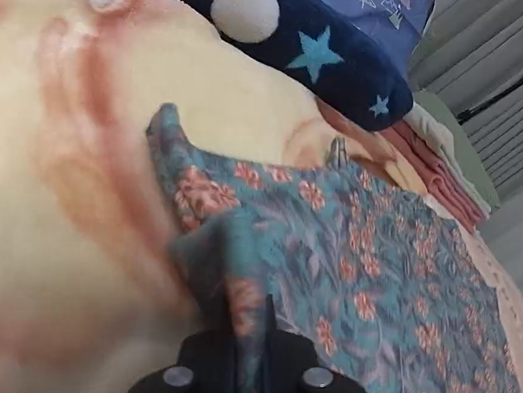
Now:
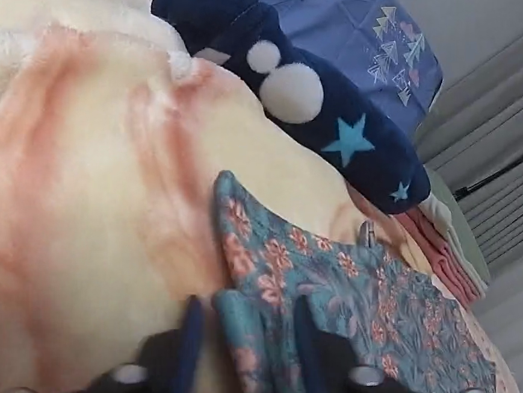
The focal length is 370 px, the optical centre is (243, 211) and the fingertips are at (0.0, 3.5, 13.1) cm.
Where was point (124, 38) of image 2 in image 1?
out of view
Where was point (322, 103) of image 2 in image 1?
[279, 18]
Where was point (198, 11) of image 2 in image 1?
out of view
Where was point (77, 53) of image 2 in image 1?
out of view
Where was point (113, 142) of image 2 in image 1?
[17, 74]
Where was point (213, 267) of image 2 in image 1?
[126, 188]
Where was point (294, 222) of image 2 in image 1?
[241, 153]
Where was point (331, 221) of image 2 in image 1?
[289, 135]
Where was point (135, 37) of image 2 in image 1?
out of view
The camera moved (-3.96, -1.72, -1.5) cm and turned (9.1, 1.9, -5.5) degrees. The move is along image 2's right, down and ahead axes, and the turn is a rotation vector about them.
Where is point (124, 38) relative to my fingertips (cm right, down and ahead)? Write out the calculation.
In image 1: out of view, so can't triangulate
Depth by eye ≈ 17.3 cm
Right of the camera ≈ -6.3 cm
Down from the camera ≈ -9.1 cm
From the fingertips = (right, down, depth) − fingertips = (-6.3, -9.1, 17.3) − (0.0, 3.5, 13.1) = (-6.3, -12.6, 4.2) cm
Between the fingers? no
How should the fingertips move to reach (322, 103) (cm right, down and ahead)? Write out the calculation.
In image 1: (279, 18)
Lens distortion: noticeable, but triangulation still works here
Corrected for the turn = (279, 18) rotated by (-9.1, -1.9, 5.5) degrees = (279, 91)
Parallax in x = 279 − 322 = -43 px
Pixels from centre = 279 − 243 = 36 px
Depth = (focal length × move right − pixels from centre × move ahead) ÷ parallax = (370 × (-3.96) − 36 × (-1.5)) ÷ (-43) = (-1465.2 − (-54)) ÷ (-43) = -1411.2 ÷ (-43) = 32.8 cm
Right of the camera ≈ 7.4 cm
Down from the camera ≈ -10.0 cm
From the fingertips = (right, down, depth) − fingertips = (7.4, -10.0, 32.8) − (0.0, 3.5, 13.1) = (7.4, -13.5, 19.7) cm
Between the fingers? no
